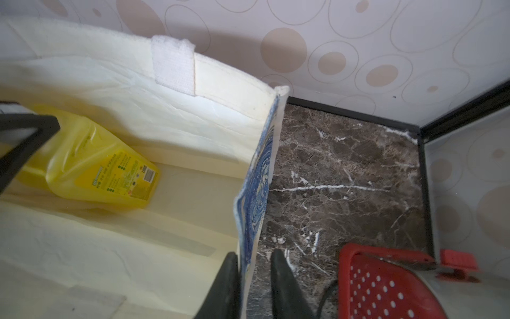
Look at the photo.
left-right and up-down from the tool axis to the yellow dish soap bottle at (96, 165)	Left by 0.212 m and down by 0.025 m.
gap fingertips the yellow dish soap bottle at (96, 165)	0.257 m.
